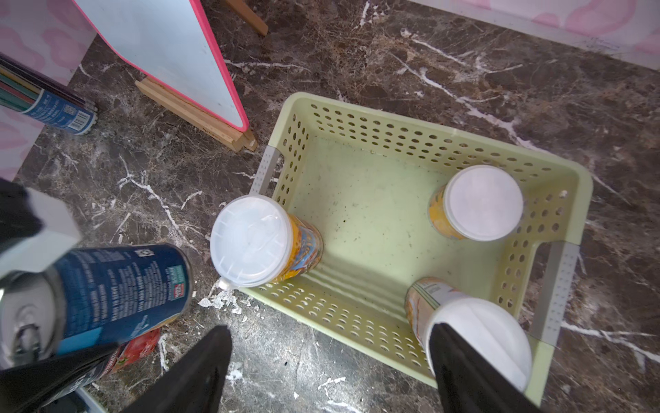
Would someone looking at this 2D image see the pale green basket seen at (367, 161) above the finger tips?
Yes.
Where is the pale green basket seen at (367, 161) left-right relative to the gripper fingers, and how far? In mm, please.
Right: 53 mm.
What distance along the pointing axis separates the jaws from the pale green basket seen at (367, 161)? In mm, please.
Roughly 246 mm.
